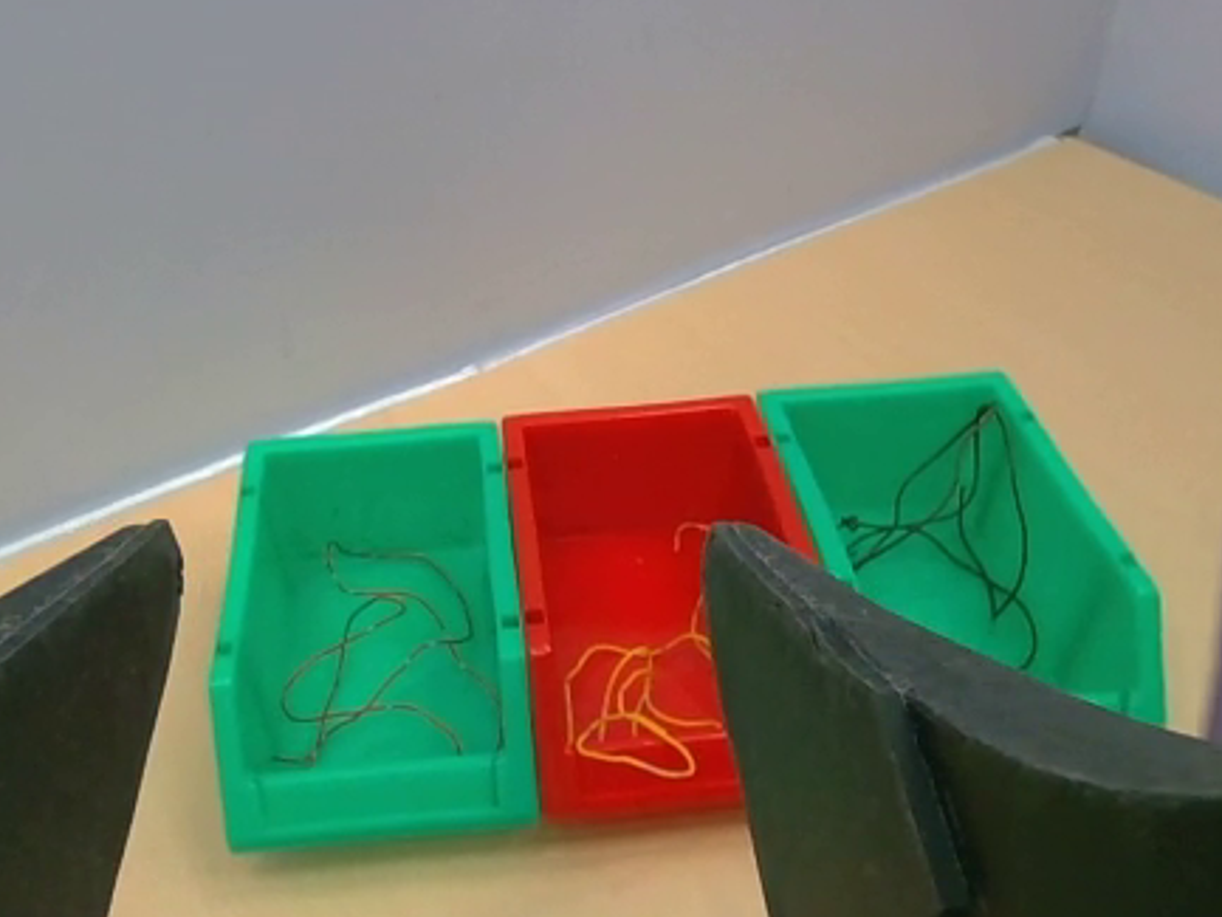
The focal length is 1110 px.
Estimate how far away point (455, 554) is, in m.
0.56
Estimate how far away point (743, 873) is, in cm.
42.5
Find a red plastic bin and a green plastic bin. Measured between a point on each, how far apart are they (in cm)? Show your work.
Red plastic bin: at (622, 489), depth ≈ 54.1 cm
Green plastic bin: at (371, 534), depth ≈ 54.5 cm
Difference across the image ≈ 12.5 cm
Depth difference = 54.5 - 54.1 = 0.4 cm
Straight-line distance = √(difference across the image² + depth difference²) = √(12.5² + 0.4²) = 12.5 cm
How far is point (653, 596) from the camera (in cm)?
52.8
